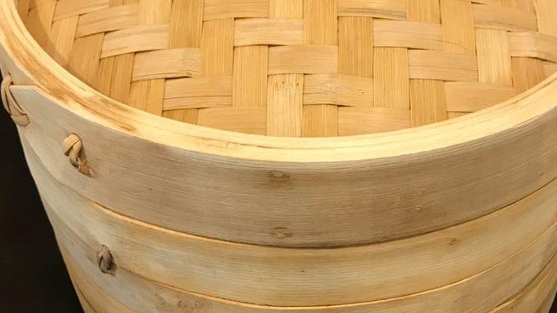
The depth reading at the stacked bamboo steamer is 404 mm.
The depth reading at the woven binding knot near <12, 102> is 427 mm.
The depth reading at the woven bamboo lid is 426 mm.
